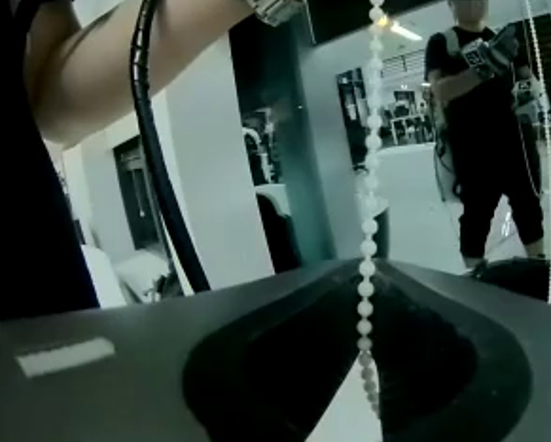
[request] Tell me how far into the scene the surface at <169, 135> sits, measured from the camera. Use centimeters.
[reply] 63.6cm.
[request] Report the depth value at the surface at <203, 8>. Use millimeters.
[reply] 148mm.
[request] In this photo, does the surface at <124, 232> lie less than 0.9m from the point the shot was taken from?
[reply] No.
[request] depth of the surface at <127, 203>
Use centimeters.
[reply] 210.6cm.
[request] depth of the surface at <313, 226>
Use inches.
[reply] 40.0in.
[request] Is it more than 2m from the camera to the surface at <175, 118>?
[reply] No.
